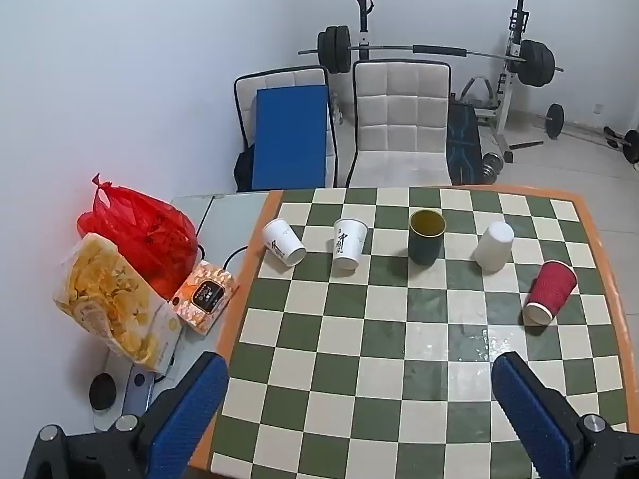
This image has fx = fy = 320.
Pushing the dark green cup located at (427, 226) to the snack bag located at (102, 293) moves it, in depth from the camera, closer
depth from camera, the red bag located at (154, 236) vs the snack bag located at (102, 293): farther
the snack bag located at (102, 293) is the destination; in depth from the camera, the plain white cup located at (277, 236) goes closer
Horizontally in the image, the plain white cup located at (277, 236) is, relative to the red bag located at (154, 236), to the right.
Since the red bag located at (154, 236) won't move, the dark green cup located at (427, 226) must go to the left in the image to meet it.
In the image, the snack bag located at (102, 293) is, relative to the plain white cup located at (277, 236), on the left.
